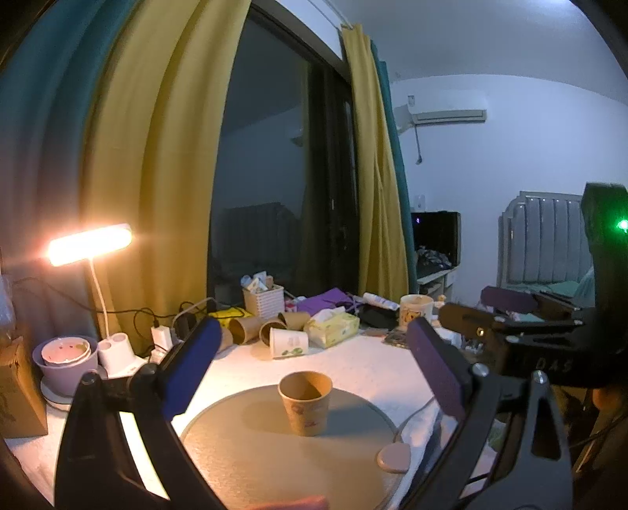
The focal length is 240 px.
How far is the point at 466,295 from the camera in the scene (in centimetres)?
203.7

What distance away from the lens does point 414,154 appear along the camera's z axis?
2215 millimetres

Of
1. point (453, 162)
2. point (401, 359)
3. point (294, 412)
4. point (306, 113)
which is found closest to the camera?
point (294, 412)

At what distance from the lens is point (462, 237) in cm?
202.7

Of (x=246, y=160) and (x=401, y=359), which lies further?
(x=246, y=160)

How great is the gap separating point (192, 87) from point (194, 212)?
32.2cm

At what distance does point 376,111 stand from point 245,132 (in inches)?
32.21

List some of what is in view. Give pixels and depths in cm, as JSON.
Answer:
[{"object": "brown paper cup", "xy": [306, 403], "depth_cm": 26.0}, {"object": "round grey mat", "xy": [251, 451], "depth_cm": 24.1}]

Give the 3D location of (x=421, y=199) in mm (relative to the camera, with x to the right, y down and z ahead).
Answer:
(1108, -548, 2231)

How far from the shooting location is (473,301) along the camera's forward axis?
200.4 centimetres

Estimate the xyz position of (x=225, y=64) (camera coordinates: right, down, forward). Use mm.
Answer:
(-224, -489, 449)

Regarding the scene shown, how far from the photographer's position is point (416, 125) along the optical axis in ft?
7.05

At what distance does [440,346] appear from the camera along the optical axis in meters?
0.09

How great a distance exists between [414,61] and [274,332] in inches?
110.06

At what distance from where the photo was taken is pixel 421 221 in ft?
6.65

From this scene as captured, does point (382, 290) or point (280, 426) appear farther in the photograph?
point (382, 290)

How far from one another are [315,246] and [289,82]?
36.67 inches

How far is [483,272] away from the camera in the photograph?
1.93 m
